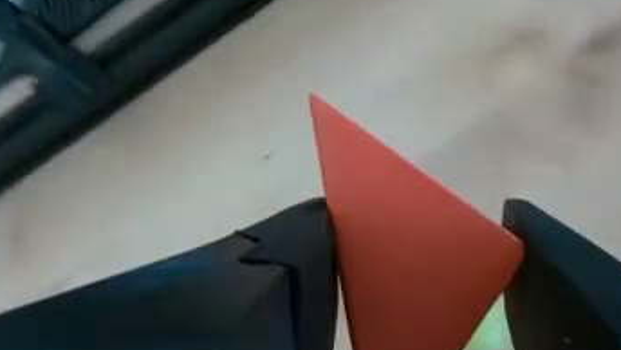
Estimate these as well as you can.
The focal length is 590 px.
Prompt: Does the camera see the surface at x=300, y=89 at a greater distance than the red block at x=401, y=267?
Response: yes

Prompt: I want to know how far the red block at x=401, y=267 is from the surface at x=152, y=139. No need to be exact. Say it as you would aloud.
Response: one hundred eighty-four millimetres

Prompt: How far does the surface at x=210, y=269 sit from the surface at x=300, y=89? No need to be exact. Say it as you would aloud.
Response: one hundred seventy-eight millimetres

